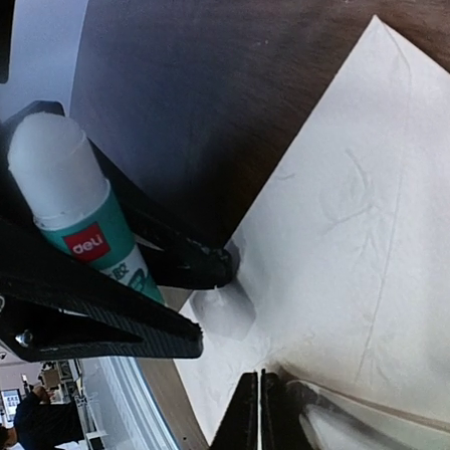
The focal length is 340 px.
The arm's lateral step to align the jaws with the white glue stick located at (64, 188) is 0.045 metres left.
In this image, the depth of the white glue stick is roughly 0.070 metres.
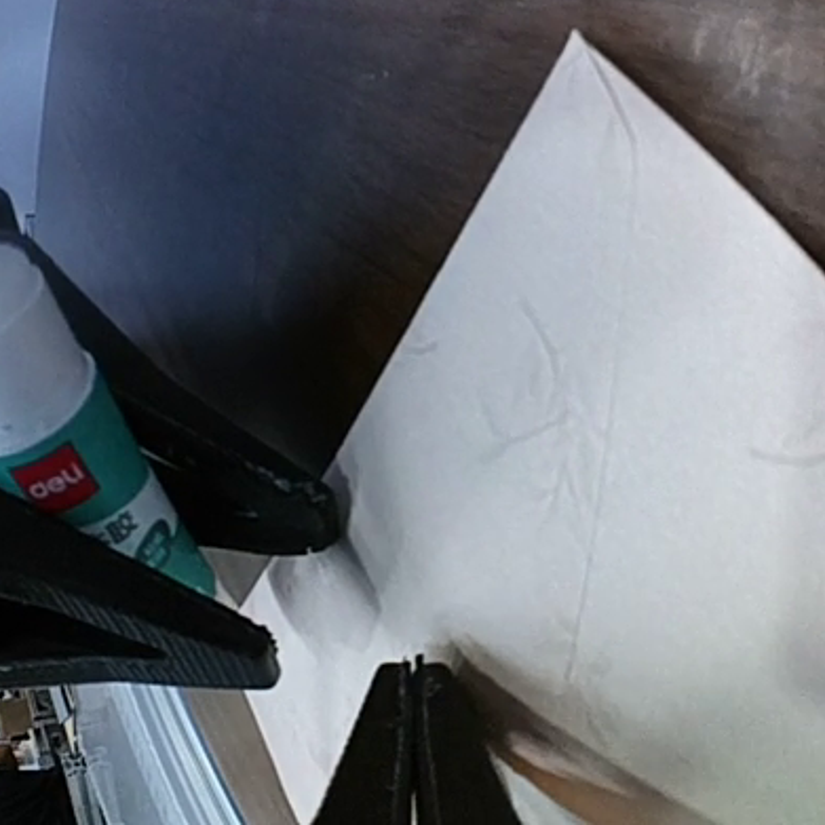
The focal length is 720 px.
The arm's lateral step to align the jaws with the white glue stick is 0.049 metres left.
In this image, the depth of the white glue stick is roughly 0.082 metres.
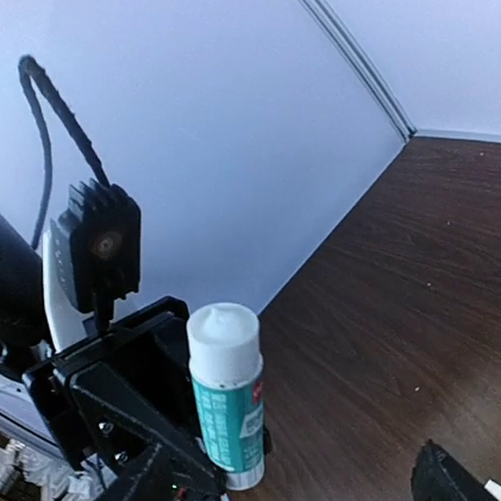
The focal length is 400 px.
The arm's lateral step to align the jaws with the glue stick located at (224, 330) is 0.020 metres left.
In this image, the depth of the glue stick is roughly 0.113 metres.
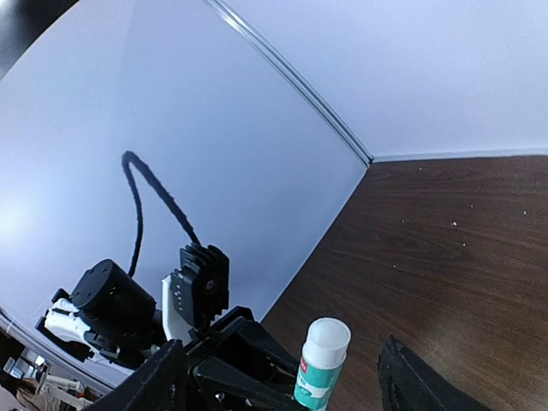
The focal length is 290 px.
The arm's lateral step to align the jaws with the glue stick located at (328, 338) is 0.023 metres right.
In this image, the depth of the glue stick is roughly 0.130 metres.
